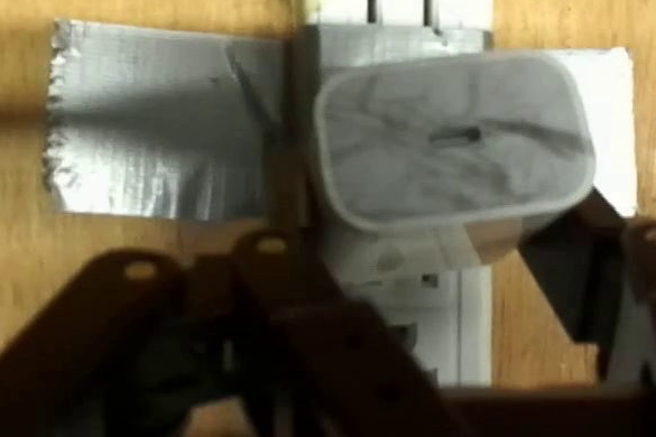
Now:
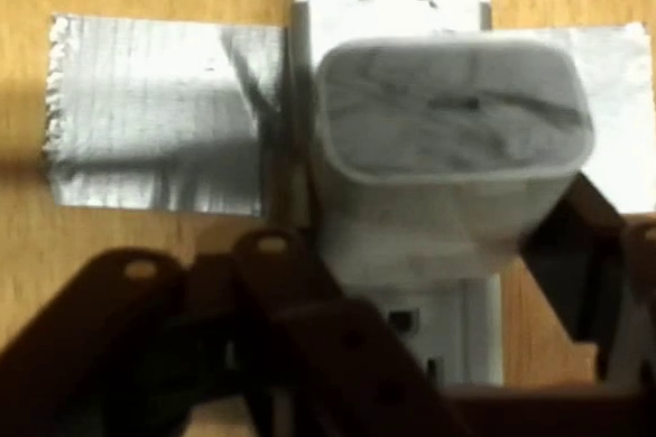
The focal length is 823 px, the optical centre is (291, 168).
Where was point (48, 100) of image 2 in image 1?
[50, 107]
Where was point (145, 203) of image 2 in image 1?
[146, 211]
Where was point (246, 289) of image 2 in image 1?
on the gripper
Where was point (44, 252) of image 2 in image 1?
[44, 258]
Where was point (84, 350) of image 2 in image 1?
on the gripper
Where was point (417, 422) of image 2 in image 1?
on the gripper
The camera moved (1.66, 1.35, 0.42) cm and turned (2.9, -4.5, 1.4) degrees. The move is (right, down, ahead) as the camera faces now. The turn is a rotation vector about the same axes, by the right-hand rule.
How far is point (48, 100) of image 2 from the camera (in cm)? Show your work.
Same point in image 1: (50, 107)
Lens distortion: small
With the camera's turn undone = (50, 107) rotated by (-2.9, 4.5, -1.4) degrees = (118, 155)
Disparity in x = 118 - 48 = 70 px
Pixels from centre = 118 - 291 = -173 px
Depth = (focal length * move right - pixels from centre * move ahead) / disparity = (823 * 1.66 - (-173) * 0.42) / 70 = (1366.18 - (-72.66)) / 70 = 1438.84 / 70 = 20.6 cm
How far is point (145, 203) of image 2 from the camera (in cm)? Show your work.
Same point in image 1: (146, 211)
Lens distortion: small
With the camera's turn undone = (146, 211) rotated by (-2.9, 4.5, -1.4) degrees = (213, 255)
Disparity in x = 213 - 145 = 68 px
Pixels from centre = 213 - 291 = -78 px
Depth = (focal length * move right - pixels from centre * move ahead) / disparity = (823 * 1.66 - (-78) * 0.42) / 68 = (1366.18 - (-32.76)) / 68 = 1398.94 / 68 = 20.6 cm
